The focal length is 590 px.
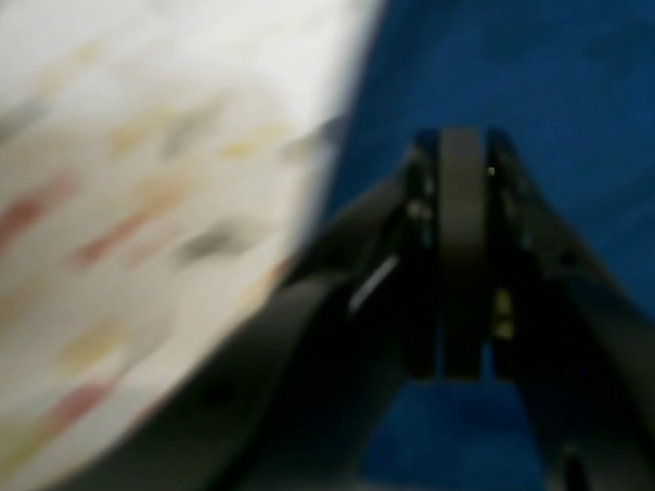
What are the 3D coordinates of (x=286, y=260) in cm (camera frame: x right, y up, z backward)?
(-1.1, -0.4, -18.1)

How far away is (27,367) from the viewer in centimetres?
18.2

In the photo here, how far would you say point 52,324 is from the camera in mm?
185

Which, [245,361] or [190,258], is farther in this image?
[190,258]

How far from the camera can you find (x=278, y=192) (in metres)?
0.183

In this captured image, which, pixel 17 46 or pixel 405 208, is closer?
pixel 405 208

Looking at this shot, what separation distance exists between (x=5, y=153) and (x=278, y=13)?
84mm

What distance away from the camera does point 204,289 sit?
0.604ft

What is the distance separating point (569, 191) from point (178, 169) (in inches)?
4.57

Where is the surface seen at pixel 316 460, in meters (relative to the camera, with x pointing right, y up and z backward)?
(-0.001, -0.026, -0.076)

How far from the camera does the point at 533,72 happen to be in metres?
0.168

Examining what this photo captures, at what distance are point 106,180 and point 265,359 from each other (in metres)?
0.131

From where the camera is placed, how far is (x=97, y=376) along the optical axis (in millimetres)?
180

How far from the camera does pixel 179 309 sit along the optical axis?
0.605 ft

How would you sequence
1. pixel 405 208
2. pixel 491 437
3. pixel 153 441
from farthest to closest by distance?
pixel 491 437 > pixel 405 208 > pixel 153 441

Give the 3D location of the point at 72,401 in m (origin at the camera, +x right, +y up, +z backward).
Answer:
(-0.065, -0.041, -0.177)

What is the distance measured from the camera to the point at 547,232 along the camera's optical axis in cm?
8.5

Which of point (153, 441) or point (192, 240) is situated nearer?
point (153, 441)

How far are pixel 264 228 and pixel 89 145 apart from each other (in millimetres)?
54

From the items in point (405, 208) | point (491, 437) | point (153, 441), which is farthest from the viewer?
point (491, 437)

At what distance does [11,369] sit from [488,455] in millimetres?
131

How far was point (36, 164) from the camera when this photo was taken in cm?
18.3

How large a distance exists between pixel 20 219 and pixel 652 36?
0.191 metres
